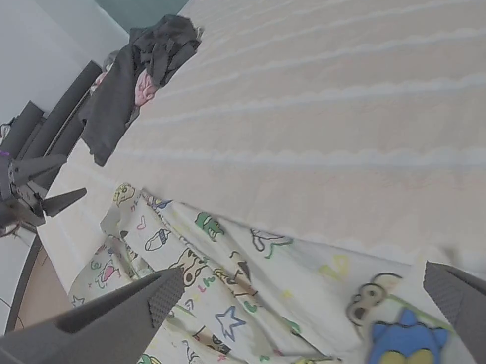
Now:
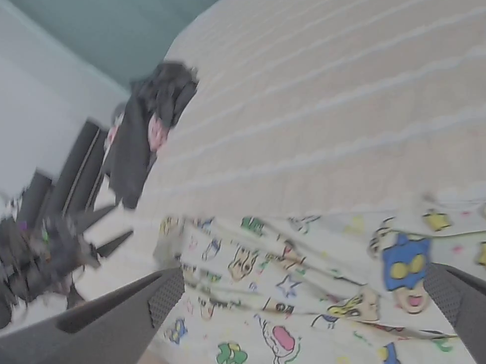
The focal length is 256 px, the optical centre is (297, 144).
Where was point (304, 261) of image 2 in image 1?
[258, 295]
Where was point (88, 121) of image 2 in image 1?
[92, 64]
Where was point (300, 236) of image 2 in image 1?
[261, 260]
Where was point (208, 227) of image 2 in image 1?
[162, 211]
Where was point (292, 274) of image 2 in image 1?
[238, 308]
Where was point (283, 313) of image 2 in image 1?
[217, 351]
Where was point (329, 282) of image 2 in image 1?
[283, 334]
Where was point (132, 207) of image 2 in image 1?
[100, 164]
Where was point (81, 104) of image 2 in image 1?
[86, 45]
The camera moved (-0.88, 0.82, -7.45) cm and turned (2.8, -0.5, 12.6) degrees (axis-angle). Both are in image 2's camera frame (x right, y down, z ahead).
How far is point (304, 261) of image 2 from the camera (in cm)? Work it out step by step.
Same point in image 1: (258, 295)
Lens distortion: too large to triangulate
Depth ≈ 23.4 cm
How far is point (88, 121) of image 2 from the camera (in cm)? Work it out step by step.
Same point in image 1: (92, 64)
Lens distortion: too large to triangulate
Depth ≈ 202.0 cm
